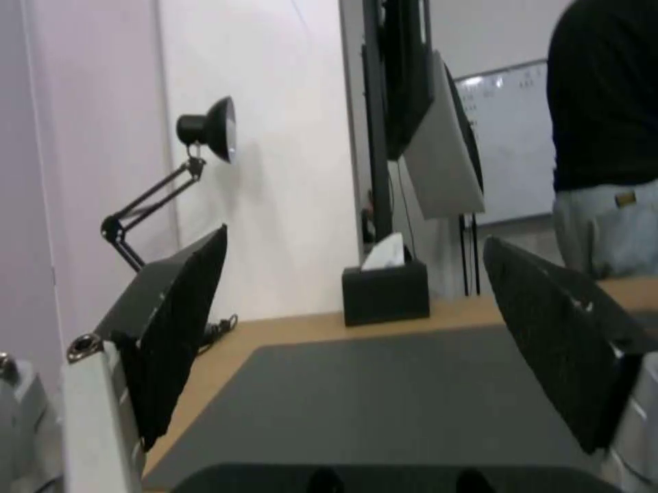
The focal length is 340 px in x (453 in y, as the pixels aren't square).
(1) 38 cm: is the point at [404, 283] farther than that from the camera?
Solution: yes
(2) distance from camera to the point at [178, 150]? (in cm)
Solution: roughly 99.0 cm
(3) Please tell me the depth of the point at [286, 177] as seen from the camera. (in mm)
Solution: roughly 960 mm
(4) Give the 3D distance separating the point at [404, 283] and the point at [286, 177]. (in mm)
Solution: roughly 414 mm
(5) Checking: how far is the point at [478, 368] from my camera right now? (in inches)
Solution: roughly 19.3 in
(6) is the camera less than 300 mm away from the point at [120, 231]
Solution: no
